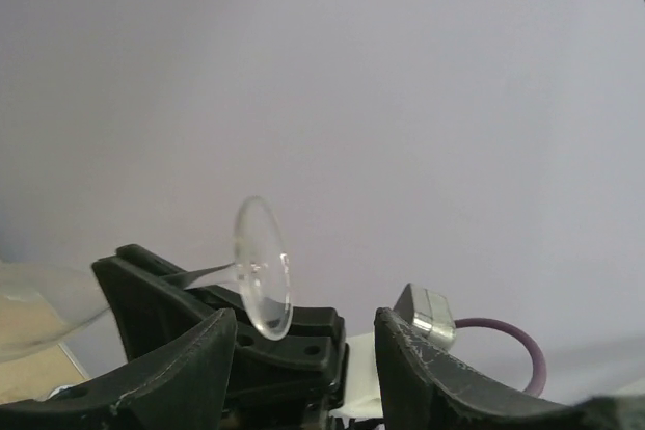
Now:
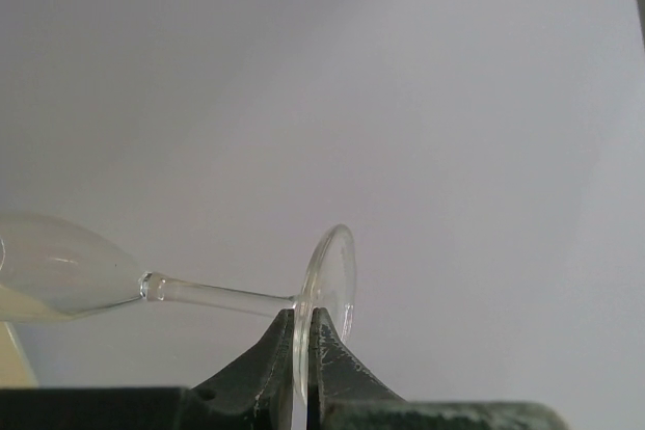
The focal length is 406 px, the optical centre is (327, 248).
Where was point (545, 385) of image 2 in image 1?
[567, 280]
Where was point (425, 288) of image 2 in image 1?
[417, 209]
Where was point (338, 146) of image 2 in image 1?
[294, 90]
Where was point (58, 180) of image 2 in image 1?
[55, 191]
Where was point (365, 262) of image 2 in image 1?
[351, 198]
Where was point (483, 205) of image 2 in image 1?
[456, 109]
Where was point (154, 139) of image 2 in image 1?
[125, 131]
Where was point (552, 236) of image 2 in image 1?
[537, 123]
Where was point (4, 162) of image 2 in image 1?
[7, 187]
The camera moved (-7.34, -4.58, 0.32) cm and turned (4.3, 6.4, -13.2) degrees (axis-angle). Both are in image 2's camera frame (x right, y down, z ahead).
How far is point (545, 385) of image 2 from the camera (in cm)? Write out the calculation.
Same point in image 1: (567, 280)
Lens distortion: small
Corrected for the turn = (567, 280) rotated by (-4.3, -6.4, 13.2) degrees = (496, 355)
Shift in x = 496 - 545 = -49 px
Pixels from centre = 496 - 327 = 169 px
Depth = (focal length * move right - pixels from centre * move ahead) / shift = (406 * (-7.34) - 169 * 0.32) / (-49) = (-2980.04 - 54.08) / (-49) = -3034.12 / (-49) = 61.9 cm
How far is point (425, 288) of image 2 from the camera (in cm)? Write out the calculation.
Same point in image 1: (417, 209)
Lens distortion: small
Corrected for the turn = (417, 209) rotated by (-4.3, -6.4, 13.2) degrees = (373, 256)
Shift in x = 373 - 425 = -52 px
Pixels from centre = 373 - 327 = 46 px
Depth = (focal length * move right - pixels from centre * move ahead) / shift = (406 * (-7.34) - 46 * 0.32) / (-52) = (-2980.04 - 14.72) / (-52) = -2994.76 / (-52) = 57.6 cm
